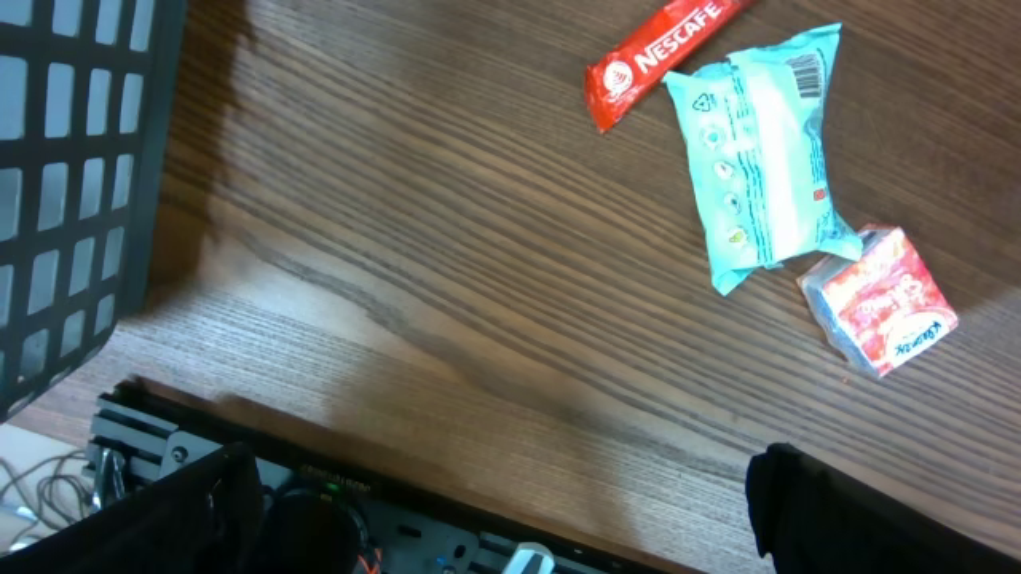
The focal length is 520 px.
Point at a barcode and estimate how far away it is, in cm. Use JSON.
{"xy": [806, 66], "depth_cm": 24.5}
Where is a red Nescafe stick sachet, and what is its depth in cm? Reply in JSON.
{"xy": [632, 69], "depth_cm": 26.7}
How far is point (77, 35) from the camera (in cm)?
18.8
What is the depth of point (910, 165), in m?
0.29
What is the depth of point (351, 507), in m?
0.31
